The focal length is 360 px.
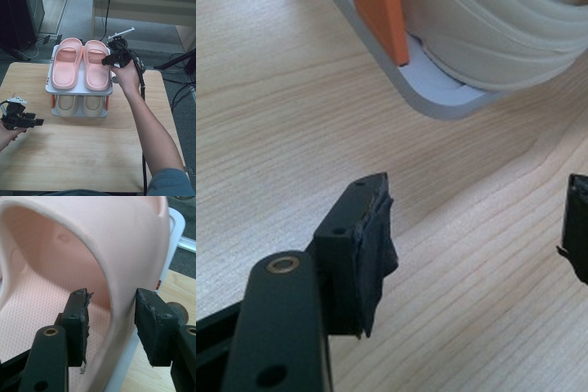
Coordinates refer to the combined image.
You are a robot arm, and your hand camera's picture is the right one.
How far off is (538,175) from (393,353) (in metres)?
0.108

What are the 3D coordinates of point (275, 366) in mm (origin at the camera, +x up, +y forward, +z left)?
(-23, 50, 15)

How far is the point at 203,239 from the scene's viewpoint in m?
0.142

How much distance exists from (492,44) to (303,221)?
0.350ft

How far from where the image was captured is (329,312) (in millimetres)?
77

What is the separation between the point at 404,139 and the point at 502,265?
0.074 meters

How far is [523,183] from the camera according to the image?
0.169m

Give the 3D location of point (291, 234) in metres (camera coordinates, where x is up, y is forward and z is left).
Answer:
(-0.015, 0.147, 0.039)

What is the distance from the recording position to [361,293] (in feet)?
0.252

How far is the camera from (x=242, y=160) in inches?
6.08

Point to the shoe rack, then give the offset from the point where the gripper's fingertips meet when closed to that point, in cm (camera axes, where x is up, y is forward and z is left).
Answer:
(448,94), offset (5.1, 5.9, -0.1)

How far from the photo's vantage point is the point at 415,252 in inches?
5.92

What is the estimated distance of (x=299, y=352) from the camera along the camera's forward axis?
2.04 inches

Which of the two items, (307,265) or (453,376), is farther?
(453,376)

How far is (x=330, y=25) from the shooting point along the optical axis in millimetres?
185

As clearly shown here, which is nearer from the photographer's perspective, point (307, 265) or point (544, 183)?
point (307, 265)

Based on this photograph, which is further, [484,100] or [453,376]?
[484,100]

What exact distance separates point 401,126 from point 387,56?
0.112ft
